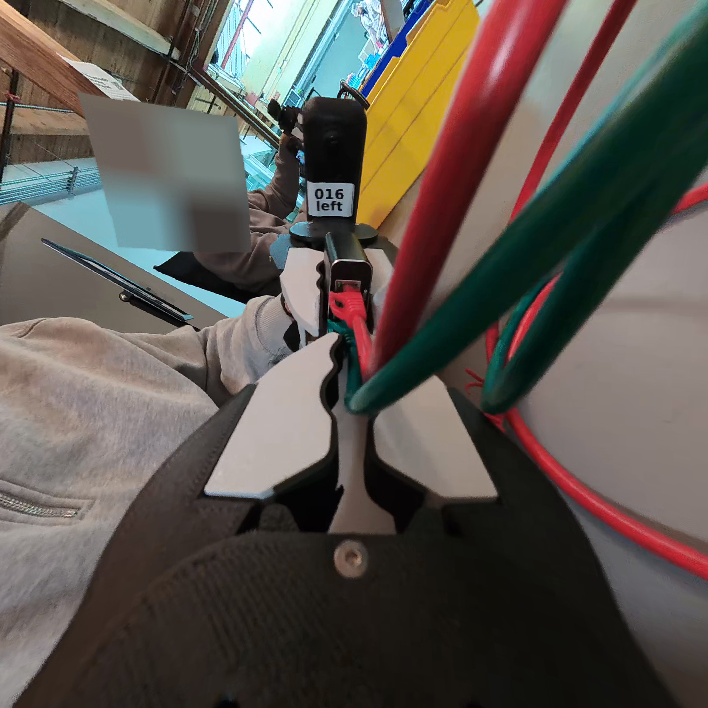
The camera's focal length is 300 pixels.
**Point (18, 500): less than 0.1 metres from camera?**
no

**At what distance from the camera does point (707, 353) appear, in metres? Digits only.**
0.10

